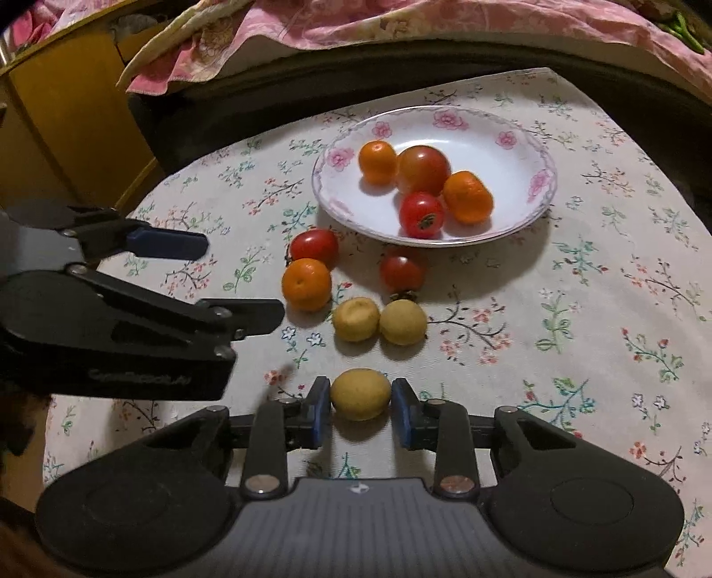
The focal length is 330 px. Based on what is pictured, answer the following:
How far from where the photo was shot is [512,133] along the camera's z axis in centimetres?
23.3

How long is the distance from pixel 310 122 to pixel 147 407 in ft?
1.112

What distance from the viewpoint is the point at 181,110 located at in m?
0.357

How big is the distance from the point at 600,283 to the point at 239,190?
1.071 feet

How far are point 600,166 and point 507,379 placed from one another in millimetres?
243

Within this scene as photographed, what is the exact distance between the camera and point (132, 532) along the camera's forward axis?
35mm

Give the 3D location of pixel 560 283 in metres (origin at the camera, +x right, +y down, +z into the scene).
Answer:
(0.131, -0.016, 0.187)

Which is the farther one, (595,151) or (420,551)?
(595,151)

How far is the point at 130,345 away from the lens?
0.078 m

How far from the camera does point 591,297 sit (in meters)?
0.176

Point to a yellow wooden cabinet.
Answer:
(66, 133)

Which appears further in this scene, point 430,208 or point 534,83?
point 534,83

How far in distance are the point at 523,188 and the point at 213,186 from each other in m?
0.304

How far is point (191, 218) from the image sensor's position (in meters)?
0.296

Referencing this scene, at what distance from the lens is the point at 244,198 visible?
29.7 cm

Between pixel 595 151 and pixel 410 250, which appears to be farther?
pixel 595 151

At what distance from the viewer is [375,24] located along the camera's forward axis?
25.9 cm

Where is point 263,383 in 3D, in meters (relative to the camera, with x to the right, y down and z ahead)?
(-0.058, 0.046, 0.193)
